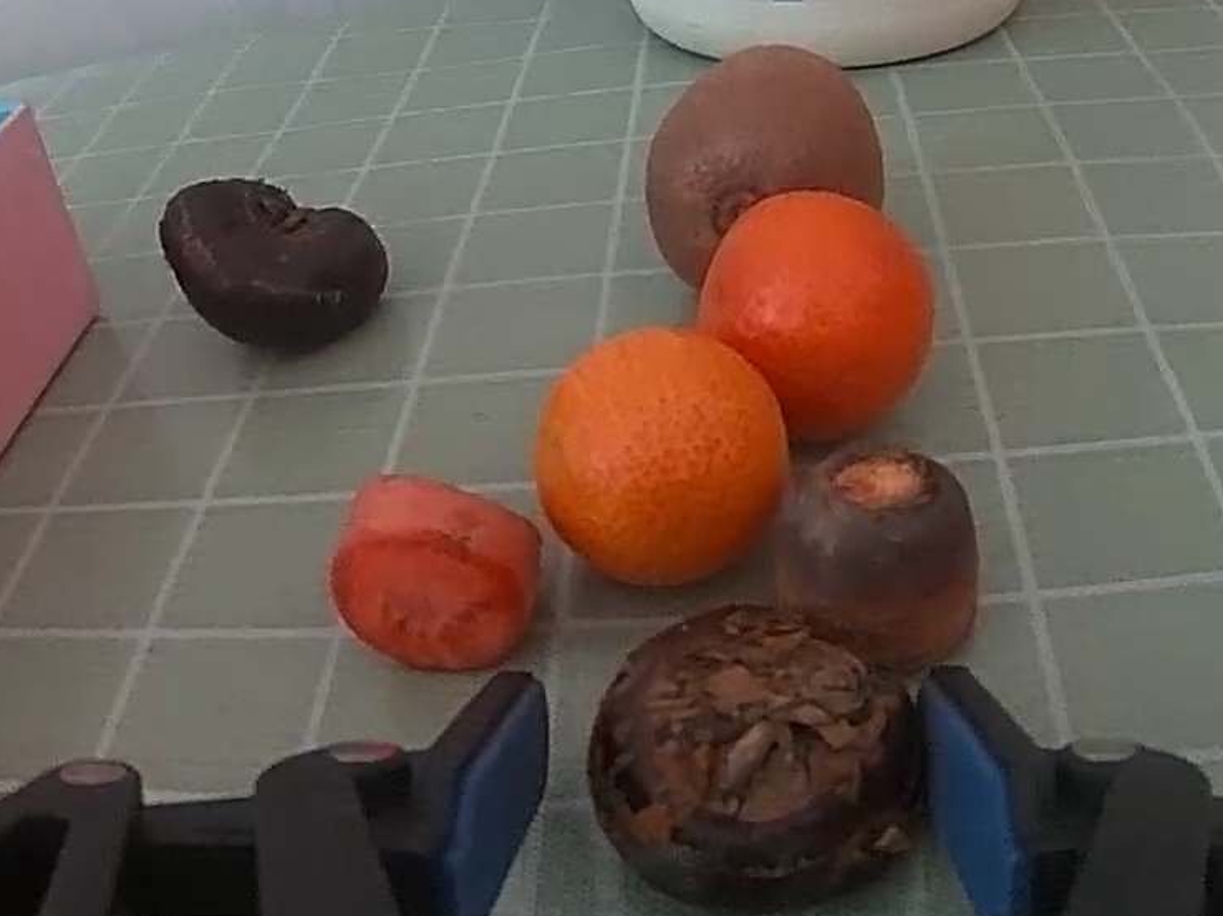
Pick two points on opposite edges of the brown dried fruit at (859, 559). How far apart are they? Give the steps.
Actual size ~ 2.8 cm
Endpoints: (774, 559), (978, 559)
Apparent size = 978 - 774 = 204 px
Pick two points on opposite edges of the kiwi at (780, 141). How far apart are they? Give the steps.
Actual size ~ 4.6 cm
Endpoints: (644, 200), (865, 105)
Apparent size = sqrt((865 - 644)**2 + (200 - 105)**2) = 241 px
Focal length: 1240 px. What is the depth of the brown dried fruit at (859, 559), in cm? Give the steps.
Depth = focal length * actual size / apparent size = 1240 * 2.8 / 204 = 17.0 cm
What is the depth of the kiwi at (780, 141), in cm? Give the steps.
Depth = focal length * actual size / apparent size = 1240 * 4.6 / 241 = 23.7 cm
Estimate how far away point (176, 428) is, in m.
0.236
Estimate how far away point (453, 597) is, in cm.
16.9
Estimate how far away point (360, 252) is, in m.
0.251
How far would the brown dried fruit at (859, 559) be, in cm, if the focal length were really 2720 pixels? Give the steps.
Depth = focal length * actual size / apparent size = 2720 * 2.8 / 204 = 37.3 cm
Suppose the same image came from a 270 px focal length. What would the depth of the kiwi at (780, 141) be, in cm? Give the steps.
Depth = focal length * actual size / apparent size = 270 * 4.6 / 241 = 5.2 cm
